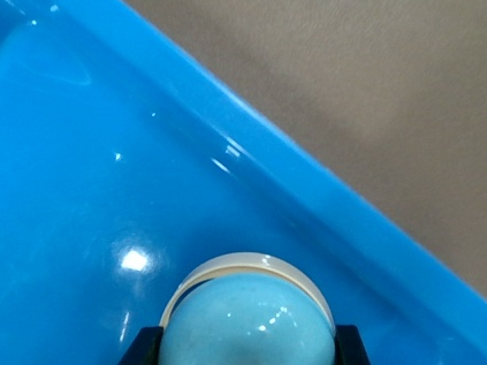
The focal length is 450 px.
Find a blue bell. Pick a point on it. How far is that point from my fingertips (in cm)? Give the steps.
Where the fingertips would meet: pixel (248, 344), depth ~ 16.4 cm
Blue bell: pixel (243, 350), depth ~ 12.6 cm
Ahead = object depth - fingertip depth = 12.6 - 16.4 = -3.8 cm
Right of the fingertips ~ 0.1 cm
Down from the fingertips ~ -1.2 cm
Straight-line distance = sqrt(ahead**2 + right**2 + down**2) = sqrt((-3.8)**2 + 0.1**2 + (-1.2)**2) = 4.0 cm
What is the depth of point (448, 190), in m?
0.178
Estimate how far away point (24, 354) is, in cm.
18.7
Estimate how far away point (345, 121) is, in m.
0.177
